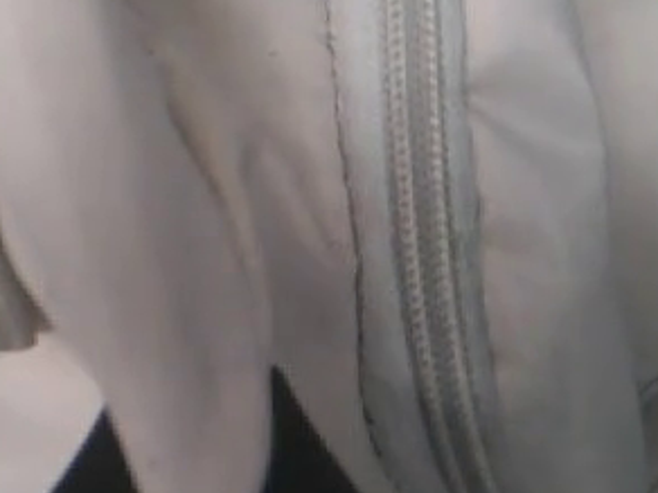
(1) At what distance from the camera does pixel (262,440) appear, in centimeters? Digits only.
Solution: 9.9
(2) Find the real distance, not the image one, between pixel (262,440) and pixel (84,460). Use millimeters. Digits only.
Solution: 16
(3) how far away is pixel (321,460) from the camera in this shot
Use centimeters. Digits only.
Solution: 9.6
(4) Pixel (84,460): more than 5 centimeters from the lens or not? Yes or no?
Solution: yes
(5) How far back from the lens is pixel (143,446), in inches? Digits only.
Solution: 3.8
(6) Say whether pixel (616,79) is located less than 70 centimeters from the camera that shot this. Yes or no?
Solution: yes
